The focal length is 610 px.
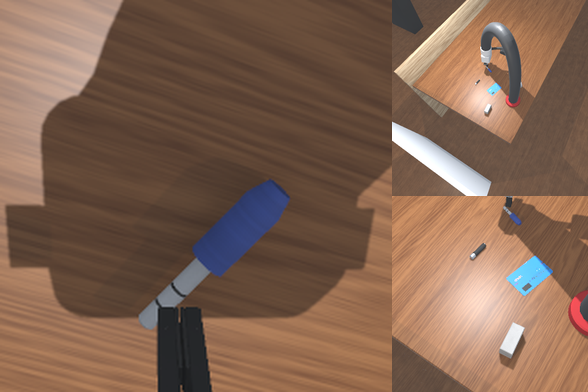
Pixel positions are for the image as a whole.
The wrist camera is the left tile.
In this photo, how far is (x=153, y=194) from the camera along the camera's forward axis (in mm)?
185

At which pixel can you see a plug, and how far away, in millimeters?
(222, 245), 180 millimeters

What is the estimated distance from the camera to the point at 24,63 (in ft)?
0.547

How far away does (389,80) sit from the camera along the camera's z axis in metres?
0.178

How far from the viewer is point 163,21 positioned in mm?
166

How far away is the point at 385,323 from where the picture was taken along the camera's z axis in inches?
8.31

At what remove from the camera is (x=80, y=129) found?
175mm

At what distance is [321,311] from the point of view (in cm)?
20.7

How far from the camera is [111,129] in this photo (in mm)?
176
